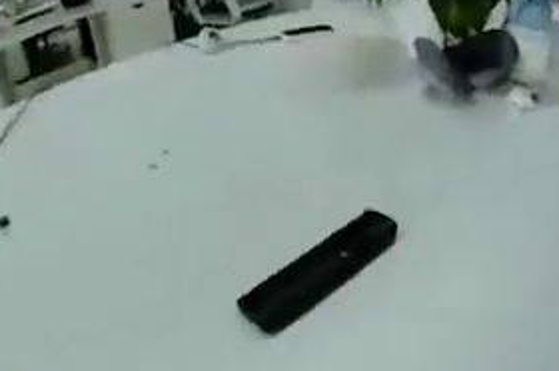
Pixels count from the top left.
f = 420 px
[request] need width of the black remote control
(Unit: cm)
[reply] about 3.8 cm
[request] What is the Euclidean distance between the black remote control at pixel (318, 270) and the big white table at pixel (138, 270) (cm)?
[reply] about 16.2 cm
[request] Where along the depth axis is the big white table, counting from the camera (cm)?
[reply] about 36.7 cm
